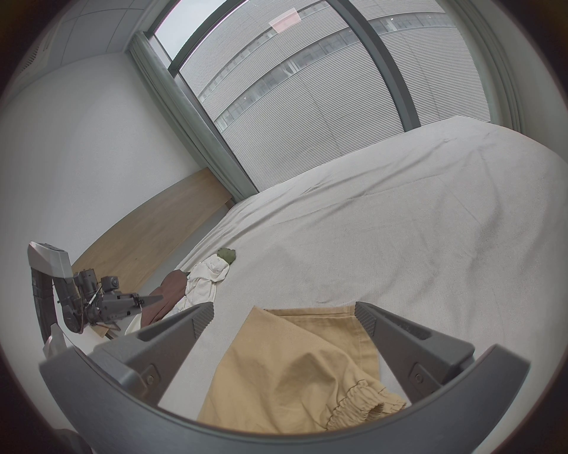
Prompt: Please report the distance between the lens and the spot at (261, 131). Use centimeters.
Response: approx. 113.1 centimeters

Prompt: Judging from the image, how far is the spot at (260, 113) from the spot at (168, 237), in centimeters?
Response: approx. 115.9 centimeters

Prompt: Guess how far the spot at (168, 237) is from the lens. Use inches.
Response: approx. 35.7 inches

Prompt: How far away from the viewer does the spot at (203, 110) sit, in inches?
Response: approx. 44.0 inches

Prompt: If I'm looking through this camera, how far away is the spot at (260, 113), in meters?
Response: approx. 1.041 meters

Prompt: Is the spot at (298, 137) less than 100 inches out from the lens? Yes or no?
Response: yes

